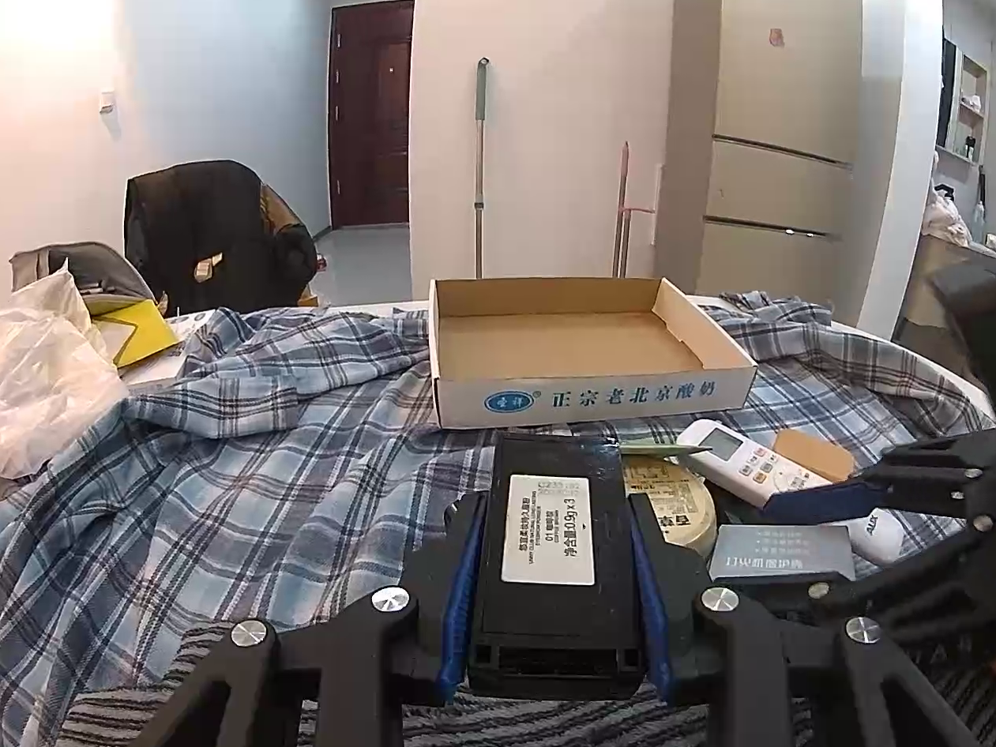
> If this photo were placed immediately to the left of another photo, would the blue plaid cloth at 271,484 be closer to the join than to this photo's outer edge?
No
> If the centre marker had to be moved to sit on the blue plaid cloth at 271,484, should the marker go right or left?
Left
